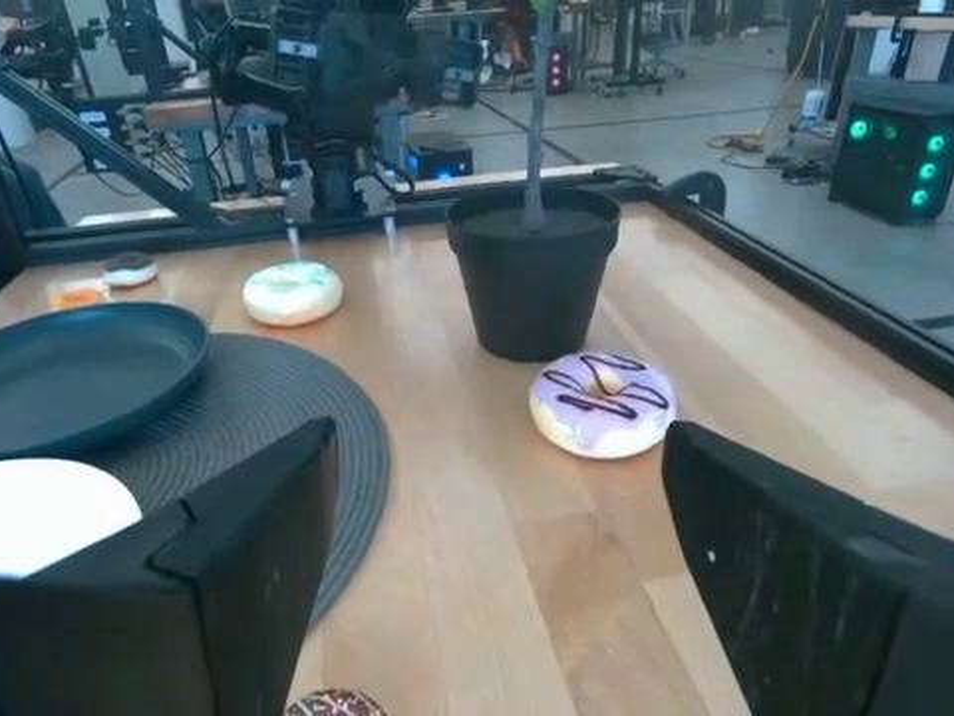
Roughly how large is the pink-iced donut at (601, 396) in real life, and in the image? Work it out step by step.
True size: about 7.8 cm
Opposite edges: (531, 405), (674, 405)
Apparent size = 674 - 531 = 143 px
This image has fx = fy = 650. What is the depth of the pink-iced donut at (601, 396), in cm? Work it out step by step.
Depth = focal length * true size / apparent size = 650 * 7.8 / 143 = 35.5 cm
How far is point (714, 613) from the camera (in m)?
0.091
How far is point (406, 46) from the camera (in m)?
0.523
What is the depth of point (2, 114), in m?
0.655
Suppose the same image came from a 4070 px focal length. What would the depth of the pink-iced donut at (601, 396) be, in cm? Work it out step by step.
Depth = focal length * true size / apparent size = 4070 * 7.8 / 143 = 222.0 cm
